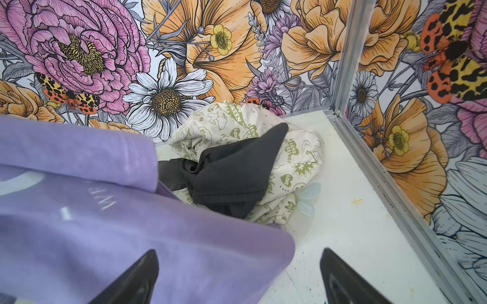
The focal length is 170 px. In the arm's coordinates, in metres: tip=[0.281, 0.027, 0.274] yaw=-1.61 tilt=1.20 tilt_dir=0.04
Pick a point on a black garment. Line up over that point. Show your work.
Black garment: at (225, 182)
Going straight down, the gripper lands at: (270, 301)
Error right in the image ≈ -0.059 m
Error up in the image ≈ 0.172 m
Image right, in the arm's axes = (cos(yaw), sin(yaw)) = (cos(-1.61), sin(-1.61)) = (-0.039, -0.999)
Image up, in the arm's axes = (-sin(yaw), cos(yaw)) = (0.999, -0.039)
Move = error right × image right + error up × image up = -0.059 × (-0.039, -0.999) + 0.172 × (0.999, -0.039) = (0.174, 0.052) m
New position = tip + move = (0.281, 0.027) + (0.174, 0.052) = (0.455, 0.079) m
Length of the move = √(0.174² + 0.052²) = 0.182 m
Lined up before the move (within 0.02 m)? 0.182 ≥ 0.02, so no
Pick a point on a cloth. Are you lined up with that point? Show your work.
Cloth: at (225, 122)
Going straight down, the gripper lands at: (270, 301)
Error right in the image ≈ -0.047 m
Error up in the image ≈ 0.269 m
Image right, in the arm's axes = (cos(yaw), sin(yaw)) = (cos(-1.61), sin(-1.61)) = (-0.039, -0.999)
Image up, in the arm's axes = (-sin(yaw), cos(yaw)) = (0.999, -0.039)
Move = error right × image right + error up × image up = -0.047 × (-0.039, -0.999) + 0.269 × (0.999, -0.039) = (0.271, 0.036) m
New position = tip + move = (0.281, 0.027) + (0.271, 0.036) = (0.552, 0.063) m
Length of the move = √(0.271² + 0.036²) = 0.273 m
Lined up (within 0.02 m)? 0.273 ≥ 0.02, so no
